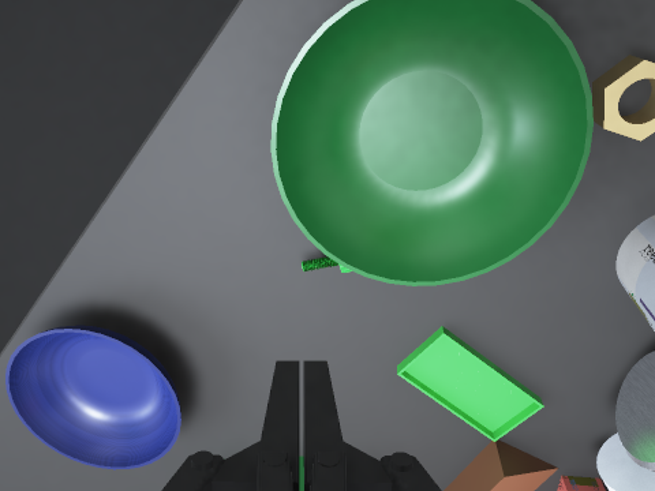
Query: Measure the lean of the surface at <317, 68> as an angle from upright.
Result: Approximately 39°.
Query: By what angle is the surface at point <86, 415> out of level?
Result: Approximately 34°.
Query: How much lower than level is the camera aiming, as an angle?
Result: Approximately 64°.
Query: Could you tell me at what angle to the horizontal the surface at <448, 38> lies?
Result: Approximately 33°.
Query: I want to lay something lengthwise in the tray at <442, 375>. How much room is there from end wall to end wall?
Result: Approximately 3.9 inches.
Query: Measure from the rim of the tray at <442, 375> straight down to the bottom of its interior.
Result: Approximately 0.3 inches.
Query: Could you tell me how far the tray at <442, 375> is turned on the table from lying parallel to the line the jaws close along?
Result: Approximately 37°.
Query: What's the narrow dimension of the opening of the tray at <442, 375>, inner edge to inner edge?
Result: Approximately 1.8 inches.
